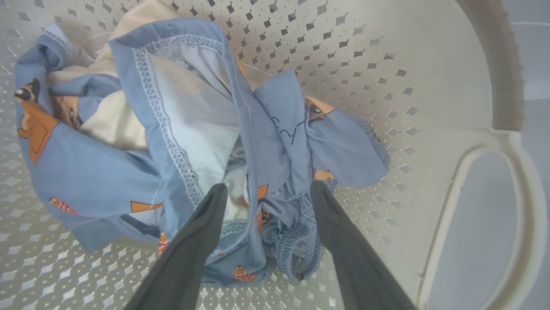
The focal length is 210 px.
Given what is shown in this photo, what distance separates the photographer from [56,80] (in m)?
0.126

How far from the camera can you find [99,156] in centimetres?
11.3

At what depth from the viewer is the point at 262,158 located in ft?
0.417

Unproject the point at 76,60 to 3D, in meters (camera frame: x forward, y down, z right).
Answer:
(0.140, -0.061, -0.133)

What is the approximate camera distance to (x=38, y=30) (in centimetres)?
12.2

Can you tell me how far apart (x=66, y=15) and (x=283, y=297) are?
9.53 inches

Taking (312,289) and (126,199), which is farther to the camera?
(312,289)

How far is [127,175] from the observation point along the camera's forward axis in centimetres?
11.7

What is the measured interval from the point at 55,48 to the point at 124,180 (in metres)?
0.100

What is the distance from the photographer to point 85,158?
113mm

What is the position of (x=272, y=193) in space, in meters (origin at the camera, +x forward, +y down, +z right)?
(0.138, 0.028, 0.000)

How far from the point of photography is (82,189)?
118 mm

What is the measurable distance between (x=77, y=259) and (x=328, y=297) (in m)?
0.193

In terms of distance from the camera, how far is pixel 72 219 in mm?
135

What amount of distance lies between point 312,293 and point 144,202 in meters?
0.138

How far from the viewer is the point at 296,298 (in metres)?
0.165

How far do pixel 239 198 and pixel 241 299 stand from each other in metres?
0.095

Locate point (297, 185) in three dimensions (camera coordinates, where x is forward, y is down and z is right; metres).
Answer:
(0.143, 0.024, 0.017)

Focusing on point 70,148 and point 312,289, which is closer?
point 70,148

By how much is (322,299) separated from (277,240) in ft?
0.174
